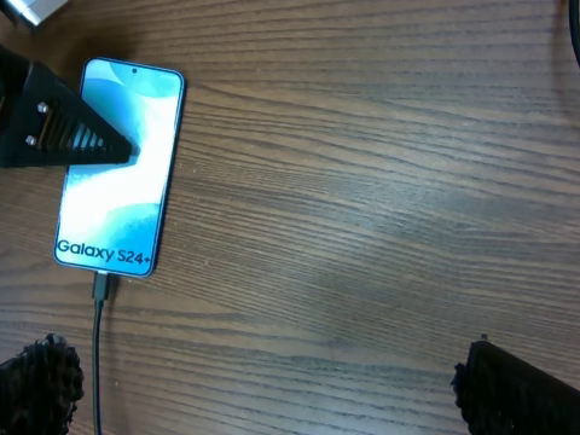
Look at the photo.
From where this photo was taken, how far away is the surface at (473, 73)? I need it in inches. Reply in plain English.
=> I'd say 9.8 in.
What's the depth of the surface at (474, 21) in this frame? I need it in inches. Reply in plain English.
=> 9.8 in.
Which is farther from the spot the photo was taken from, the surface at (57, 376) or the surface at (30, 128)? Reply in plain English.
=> Farther: the surface at (30, 128)
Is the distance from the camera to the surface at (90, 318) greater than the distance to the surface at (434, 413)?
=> yes
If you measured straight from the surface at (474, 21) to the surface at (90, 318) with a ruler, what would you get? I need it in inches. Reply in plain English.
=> About 14.0 in apart.
